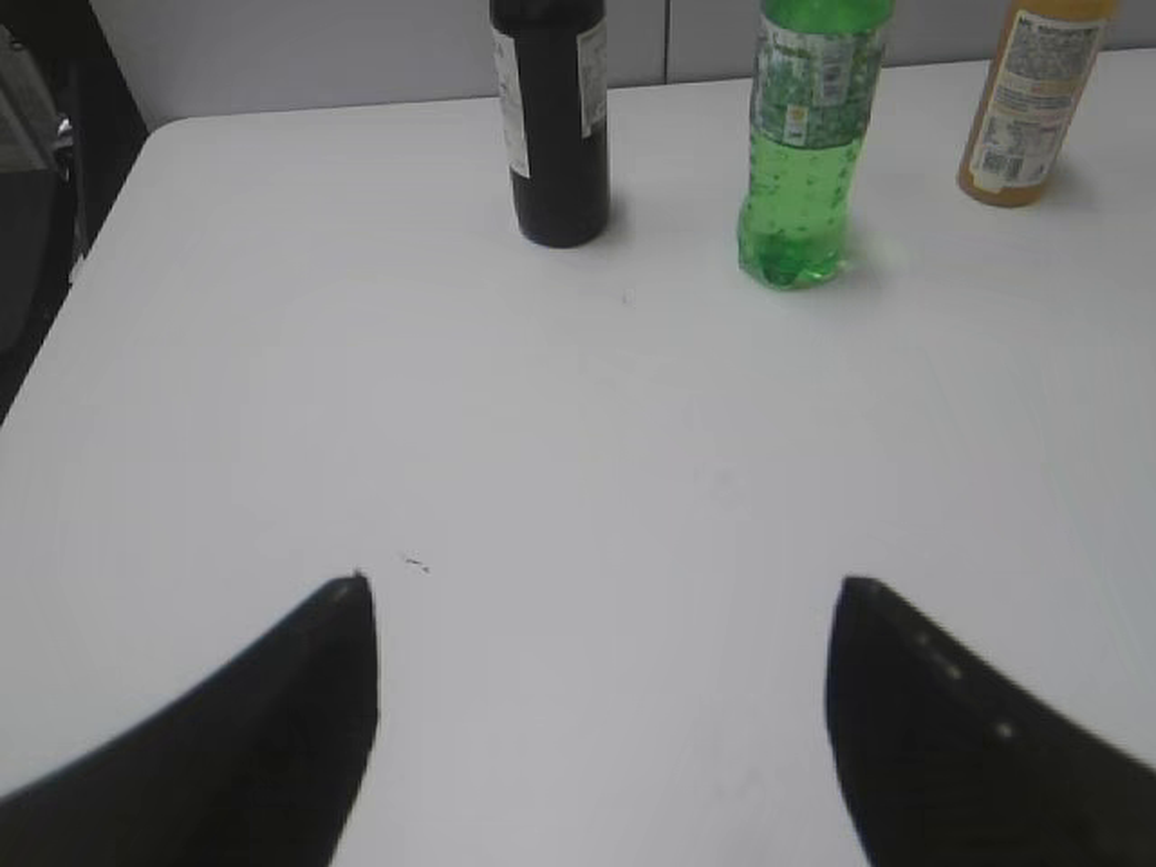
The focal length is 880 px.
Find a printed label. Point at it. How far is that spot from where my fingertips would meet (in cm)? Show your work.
Where the fingertips would meet: pixel (599, 647), depth ≈ 12.0 cm
Printed label: pixel (808, 87), depth ≈ 40.2 cm
Forward = object depth − fingertip depth = 40.2 − 12.0 = 28.2 cm
Right of the fingertips ≈ 9.9 cm
Down from the fingertips ≈ -17.7 cm
Distance = √(forward² + right² + down²) = √(28.2² + 9.9² + (-17.7)²) = 34.7 cm
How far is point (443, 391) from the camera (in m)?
0.44
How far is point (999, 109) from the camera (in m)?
0.50
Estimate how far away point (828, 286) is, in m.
0.49
